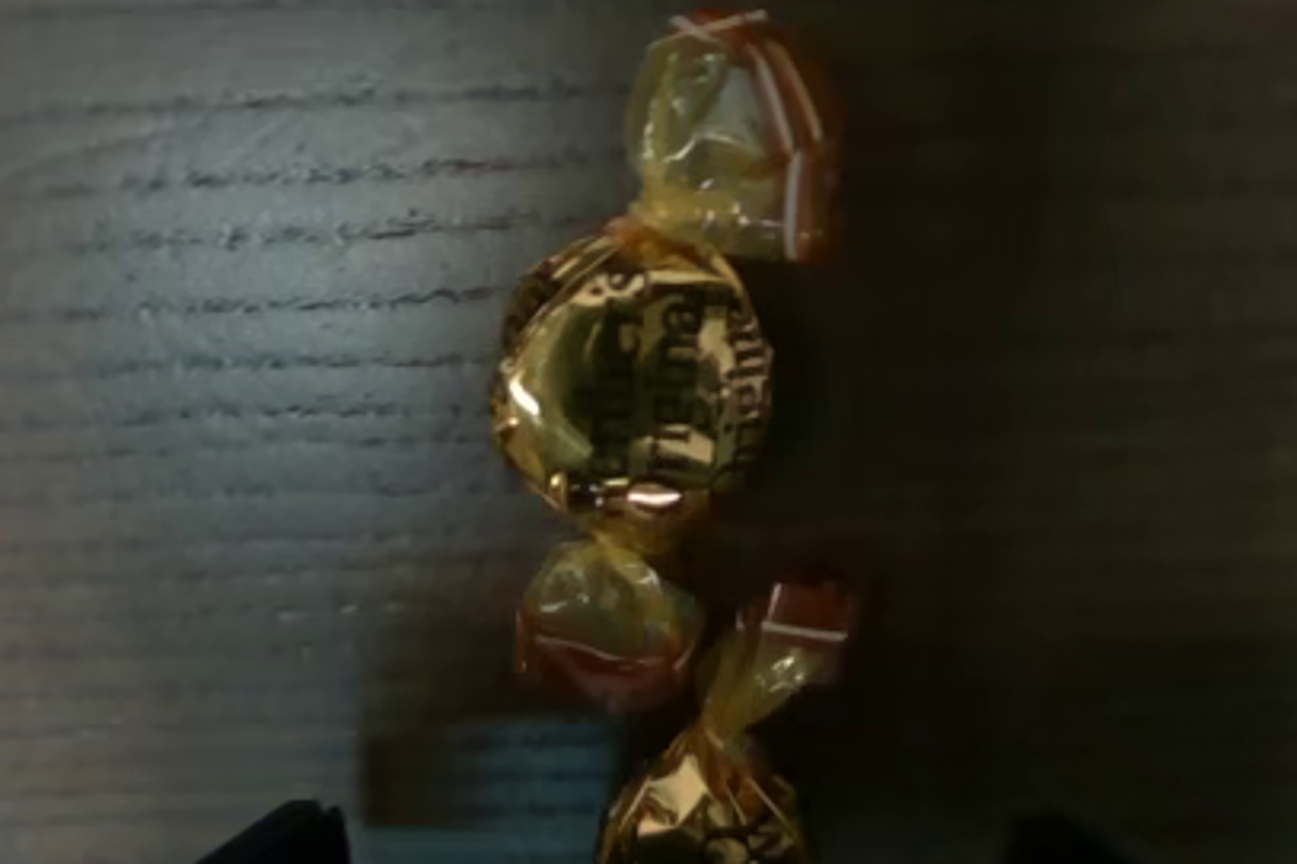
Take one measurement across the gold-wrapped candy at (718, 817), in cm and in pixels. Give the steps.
True span ~ 1.6 cm
Edge pixels: (612, 804), (799, 827)
Span in the image = sqrt((799 - 612)**2 + (827 - 804)**2) = 188 px
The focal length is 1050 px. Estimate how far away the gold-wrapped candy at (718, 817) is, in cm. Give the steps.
Depth = focal length * true span / span in the image = 1050 * 1.6 / 188 = 8.9 cm
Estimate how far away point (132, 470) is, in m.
0.10
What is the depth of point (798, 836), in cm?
8.9
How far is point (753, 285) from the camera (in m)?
0.09
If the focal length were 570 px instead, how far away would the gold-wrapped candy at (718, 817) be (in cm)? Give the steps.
Depth = focal length * true span / span in the image = 570 * 1.6 / 188 = 4.9 cm
